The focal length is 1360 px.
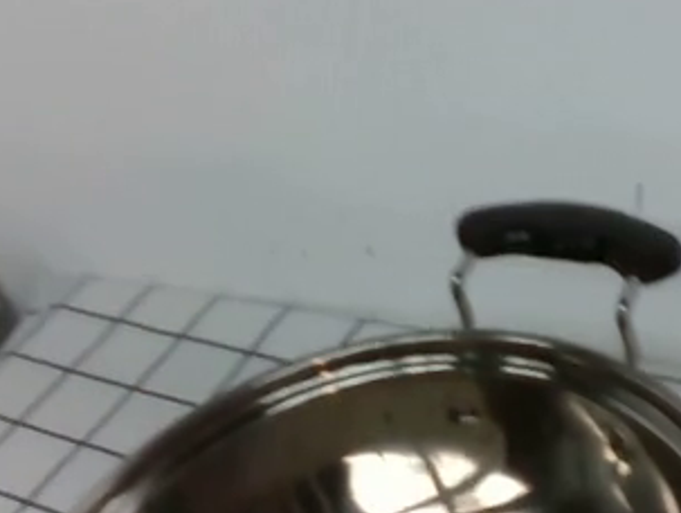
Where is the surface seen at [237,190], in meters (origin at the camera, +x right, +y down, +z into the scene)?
(-0.050, -0.032, 0.675)

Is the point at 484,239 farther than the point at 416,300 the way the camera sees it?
No

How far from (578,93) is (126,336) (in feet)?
0.965

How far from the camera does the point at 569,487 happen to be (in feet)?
1.496

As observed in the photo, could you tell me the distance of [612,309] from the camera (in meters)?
0.593

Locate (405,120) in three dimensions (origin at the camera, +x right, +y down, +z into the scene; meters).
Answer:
(0.028, -0.058, 0.584)

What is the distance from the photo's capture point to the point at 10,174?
2.522 ft

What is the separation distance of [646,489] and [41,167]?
42.9 centimetres

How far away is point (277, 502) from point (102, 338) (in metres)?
0.271

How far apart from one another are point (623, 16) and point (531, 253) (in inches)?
4.08

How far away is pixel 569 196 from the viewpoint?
0.564 meters

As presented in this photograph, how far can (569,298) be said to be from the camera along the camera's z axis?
60.3 cm

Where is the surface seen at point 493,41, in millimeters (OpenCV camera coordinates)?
(59, -83, 533)

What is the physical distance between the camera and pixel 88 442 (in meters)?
0.657

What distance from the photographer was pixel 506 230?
17.80 inches

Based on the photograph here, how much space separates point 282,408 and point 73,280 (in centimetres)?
36.9

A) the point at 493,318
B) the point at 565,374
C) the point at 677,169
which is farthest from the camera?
the point at 493,318

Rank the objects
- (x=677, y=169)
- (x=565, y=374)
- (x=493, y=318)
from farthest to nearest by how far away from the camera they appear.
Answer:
(x=493, y=318) > (x=677, y=169) > (x=565, y=374)

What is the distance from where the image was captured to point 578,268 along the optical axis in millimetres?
588

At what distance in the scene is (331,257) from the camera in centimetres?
67.1

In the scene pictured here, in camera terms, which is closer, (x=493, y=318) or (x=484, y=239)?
(x=484, y=239)

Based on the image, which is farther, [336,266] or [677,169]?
[336,266]

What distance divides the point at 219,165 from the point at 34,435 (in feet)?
0.522
